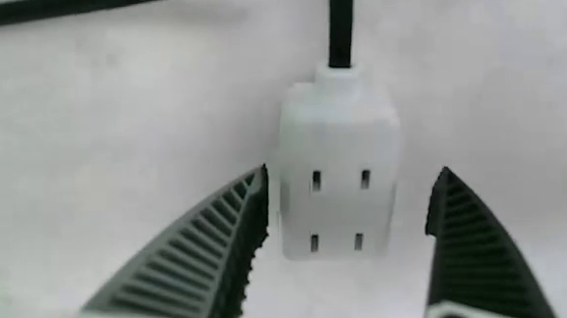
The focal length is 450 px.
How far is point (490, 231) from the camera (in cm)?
10.0
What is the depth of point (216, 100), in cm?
11.5
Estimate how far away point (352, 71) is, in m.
0.11
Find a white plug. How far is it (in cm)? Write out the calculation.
Pixel: (339, 123)
Endpoints: (277, 158), (397, 171)
Span in pixels = sqrt((397 - 277)^2 + (171 - 158)^2) = 121 px
Physical span: about 3.0 cm
Depth = focal length * physical span / span in pixels = 450 * 3.0 / 121 = 11.2 cm
